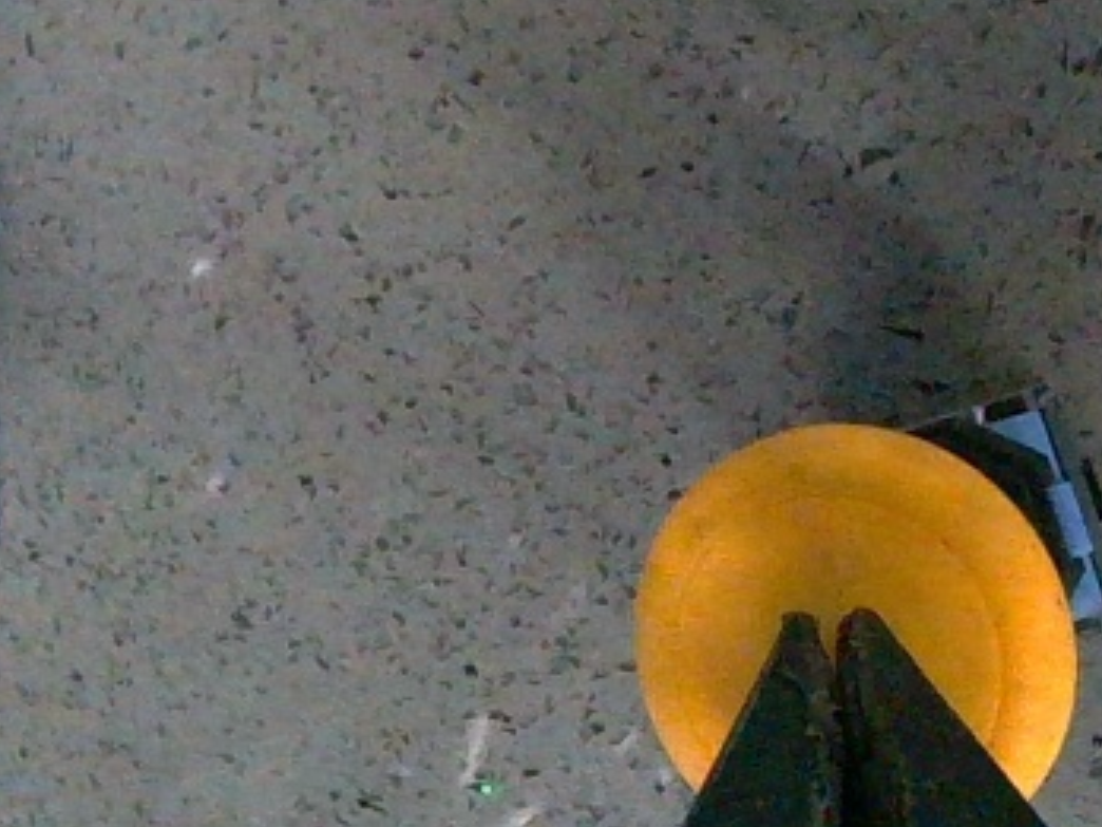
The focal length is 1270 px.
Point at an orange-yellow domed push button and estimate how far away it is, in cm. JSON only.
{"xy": [828, 524], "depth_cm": 9.8}
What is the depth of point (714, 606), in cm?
10.1
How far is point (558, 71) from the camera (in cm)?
18.0
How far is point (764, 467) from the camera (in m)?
0.10
